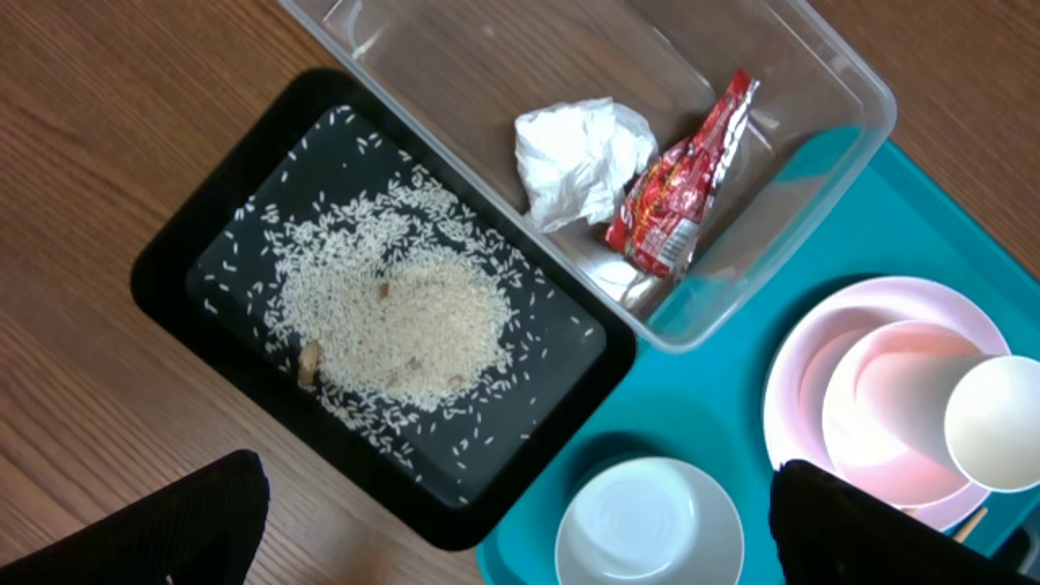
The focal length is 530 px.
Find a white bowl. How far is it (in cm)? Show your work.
Position in the image: (652, 530)
Edge pixels: (563, 520), (738, 520)
Apparent span = 738 - 563 = 175 px
Actual span: about 11.6 cm
Distance = focal length * actual span / apparent span = 530 * 11.6 / 175 = 35.1 cm
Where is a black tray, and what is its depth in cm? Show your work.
Position in the image: (452, 520)
Edge pixels: (218, 168), (551, 457)
Apparent span = sqrt((551 - 218)^2 + (457 - 168)^2) = 441 px
Actual span: about 27.5 cm
Distance = focal length * actual span / apparent span = 530 * 27.5 / 441 = 33.0 cm
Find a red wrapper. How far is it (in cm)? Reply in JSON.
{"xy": [655, 228], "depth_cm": 34.5}
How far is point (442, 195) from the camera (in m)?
0.358
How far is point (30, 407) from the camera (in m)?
0.349
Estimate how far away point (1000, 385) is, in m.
0.291
